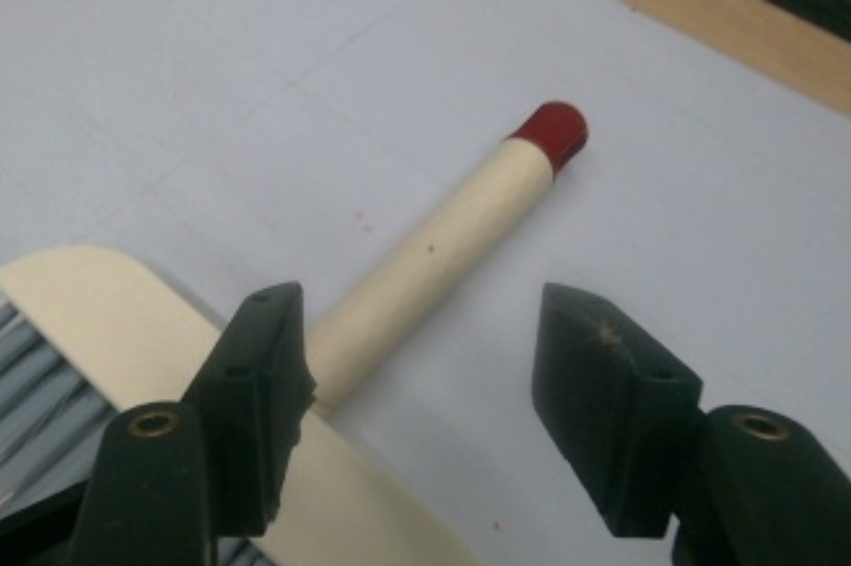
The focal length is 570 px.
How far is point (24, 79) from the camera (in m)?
0.211
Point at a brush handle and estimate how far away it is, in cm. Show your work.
Position in the image: (367, 325)
Opposite edges: (416, 231), (462, 277)
Size in the image = √((462 - 416)² + (277 - 231)²) = 65 px
Actual size ≈ 2.0 cm
Distance = focal length × actual size / size in the image = 570 × 2.0 / 65 = 17.5 cm
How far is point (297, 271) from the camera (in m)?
0.184
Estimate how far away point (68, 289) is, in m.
0.148
